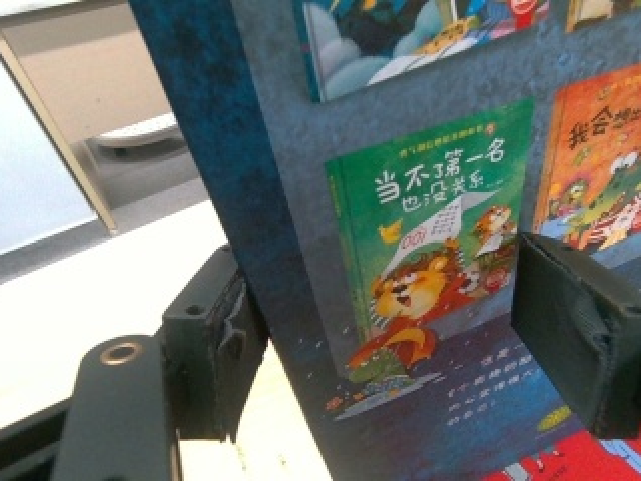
[request] The point at (531,147) — depth, in cm? Format: JSON
[reply] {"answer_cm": 8.5}
[request] Estimate depth: the point at (445,57). I need it in cm. Format: JSON
[reply] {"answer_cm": 6.7}
[request] Estimate the distance from the camera to the point at (49,391). I need it in cm. Format: JSON
[reply] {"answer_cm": 32.3}
[request] Distance of the point at (441,111) from the lens, in cm? Format: JSON
[reply] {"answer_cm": 7.1}
[request] Estimate the distance from the camera to the point at (435,95). I need it in cm. Format: JSON
[reply] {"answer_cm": 7.0}
[request] What distance is the point at (559,317) from the camera at, in cm? Format: JSON
[reply] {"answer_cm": 8.1}
[request] Give me the range from the camera to the point at (533,325). I need it in cm. Format: JSON
[reply] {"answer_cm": 9.2}
[request] The point at (49,391) to the point at (531,147), how far, in cm? Format: JSON
[reply] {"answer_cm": 36.0}
